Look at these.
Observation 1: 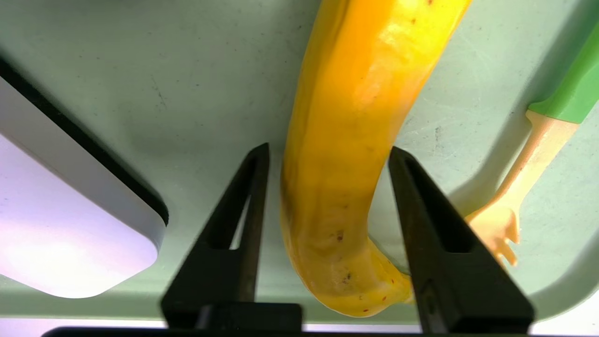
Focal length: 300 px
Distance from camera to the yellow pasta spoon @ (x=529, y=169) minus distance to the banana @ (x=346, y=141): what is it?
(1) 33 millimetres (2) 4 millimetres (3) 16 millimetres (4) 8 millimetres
1
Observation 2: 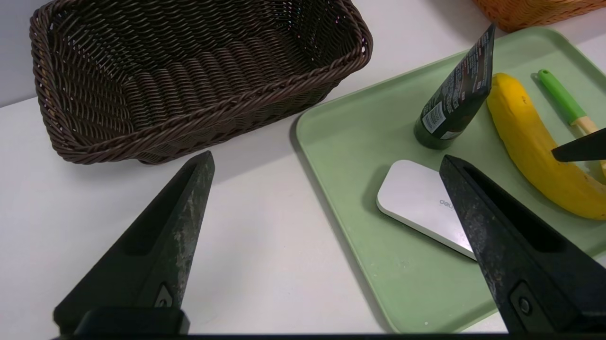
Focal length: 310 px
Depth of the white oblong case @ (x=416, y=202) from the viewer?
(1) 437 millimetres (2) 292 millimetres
2
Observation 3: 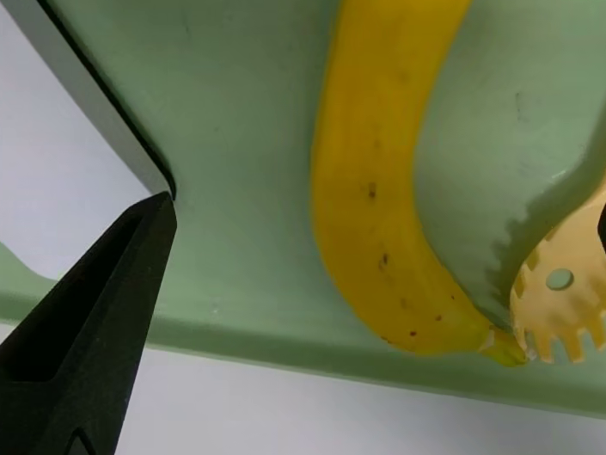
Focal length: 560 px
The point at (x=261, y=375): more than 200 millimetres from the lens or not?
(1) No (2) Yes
2
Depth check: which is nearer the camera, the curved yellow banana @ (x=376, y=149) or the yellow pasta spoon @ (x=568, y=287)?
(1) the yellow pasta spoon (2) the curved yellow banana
2
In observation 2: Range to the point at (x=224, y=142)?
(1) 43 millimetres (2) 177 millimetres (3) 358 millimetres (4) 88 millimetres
3
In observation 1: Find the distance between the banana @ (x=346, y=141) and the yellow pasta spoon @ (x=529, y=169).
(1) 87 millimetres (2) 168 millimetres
1
